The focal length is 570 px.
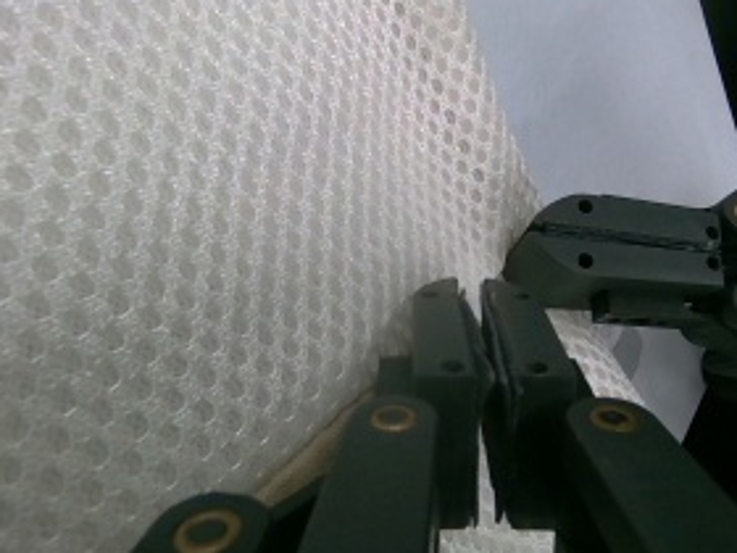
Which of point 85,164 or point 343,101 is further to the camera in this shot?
point 343,101

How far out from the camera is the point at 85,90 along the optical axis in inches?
2.99

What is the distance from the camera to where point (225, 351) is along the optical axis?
0.272 feet

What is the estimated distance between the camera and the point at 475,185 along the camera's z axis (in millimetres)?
117

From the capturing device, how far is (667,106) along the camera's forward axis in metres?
0.21

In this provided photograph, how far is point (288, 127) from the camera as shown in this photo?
0.09 m

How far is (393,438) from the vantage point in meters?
0.07

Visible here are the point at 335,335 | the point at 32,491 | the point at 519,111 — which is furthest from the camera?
the point at 519,111

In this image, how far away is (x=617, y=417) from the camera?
0.227ft

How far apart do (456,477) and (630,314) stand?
60 millimetres

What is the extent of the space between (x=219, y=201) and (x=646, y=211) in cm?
8.3

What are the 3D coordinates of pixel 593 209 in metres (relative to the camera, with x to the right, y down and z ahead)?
(0.046, -0.014, 0.113)

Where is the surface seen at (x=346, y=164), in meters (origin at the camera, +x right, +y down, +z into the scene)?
(-0.004, -0.019, 0.100)

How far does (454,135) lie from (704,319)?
0.207 ft

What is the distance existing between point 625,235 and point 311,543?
88mm

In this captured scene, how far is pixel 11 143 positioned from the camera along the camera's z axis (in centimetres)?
7.0

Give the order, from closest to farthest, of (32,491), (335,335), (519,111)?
(32,491)
(335,335)
(519,111)

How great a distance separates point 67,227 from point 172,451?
0.03 metres

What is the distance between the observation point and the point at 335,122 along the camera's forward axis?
100mm

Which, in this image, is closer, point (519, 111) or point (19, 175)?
point (19, 175)

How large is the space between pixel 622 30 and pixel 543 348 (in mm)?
166

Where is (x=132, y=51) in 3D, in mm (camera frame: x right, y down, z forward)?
(-31, -30, 80)

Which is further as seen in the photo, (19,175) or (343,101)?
(343,101)
